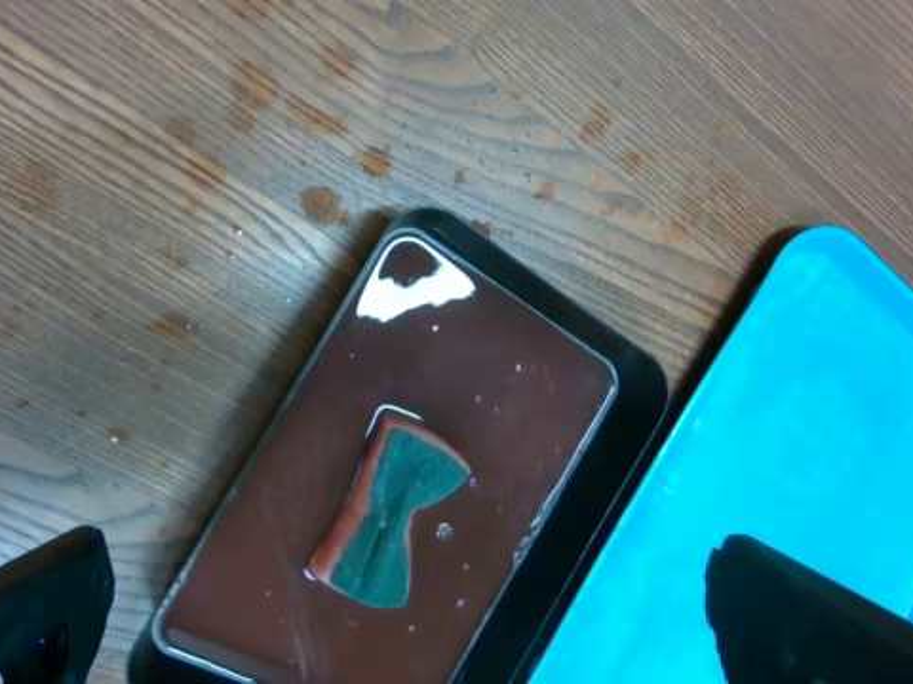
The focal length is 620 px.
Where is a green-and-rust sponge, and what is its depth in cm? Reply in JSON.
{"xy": [411, 472], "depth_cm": 32.1}
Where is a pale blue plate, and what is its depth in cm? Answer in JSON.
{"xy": [837, 455], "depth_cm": 43.3}
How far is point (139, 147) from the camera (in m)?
0.29
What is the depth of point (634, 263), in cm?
37.3
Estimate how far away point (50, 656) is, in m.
0.08
